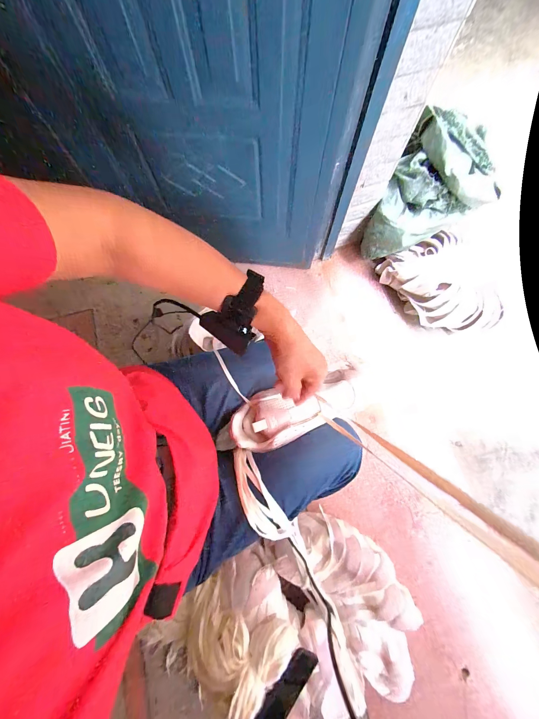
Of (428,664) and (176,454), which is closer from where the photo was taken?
(176,454)

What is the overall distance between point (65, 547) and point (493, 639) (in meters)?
1.198

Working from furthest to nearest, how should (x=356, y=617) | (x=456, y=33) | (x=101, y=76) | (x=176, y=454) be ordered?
1. (x=356, y=617)
2. (x=456, y=33)
3. (x=101, y=76)
4. (x=176, y=454)

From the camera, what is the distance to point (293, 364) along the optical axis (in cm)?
32.0

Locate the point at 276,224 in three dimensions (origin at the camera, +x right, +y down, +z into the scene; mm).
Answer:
(22, -424, 851)

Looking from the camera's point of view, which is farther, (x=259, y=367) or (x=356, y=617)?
(x=356, y=617)

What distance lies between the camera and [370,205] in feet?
2.948

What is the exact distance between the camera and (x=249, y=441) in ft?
1.551

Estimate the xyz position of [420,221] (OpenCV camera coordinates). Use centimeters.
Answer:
(49.6, -45.2, 88.9)

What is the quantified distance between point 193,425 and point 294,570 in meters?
0.524

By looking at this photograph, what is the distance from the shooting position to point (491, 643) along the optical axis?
764 millimetres

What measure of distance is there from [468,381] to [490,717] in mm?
901

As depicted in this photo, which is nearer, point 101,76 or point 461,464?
point 101,76

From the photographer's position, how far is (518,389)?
38.59 inches

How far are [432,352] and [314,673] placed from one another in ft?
3.183

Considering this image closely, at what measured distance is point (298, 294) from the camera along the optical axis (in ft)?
3.370

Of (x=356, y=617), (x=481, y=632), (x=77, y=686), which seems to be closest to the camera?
(x=77, y=686)

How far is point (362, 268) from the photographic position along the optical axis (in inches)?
41.28

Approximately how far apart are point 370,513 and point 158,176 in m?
1.105

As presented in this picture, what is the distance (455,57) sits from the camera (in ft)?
5.858

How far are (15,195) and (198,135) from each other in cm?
53.8

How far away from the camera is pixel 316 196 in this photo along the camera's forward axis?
76.2 cm

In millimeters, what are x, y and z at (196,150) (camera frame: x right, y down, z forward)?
(-163, -466, 602)
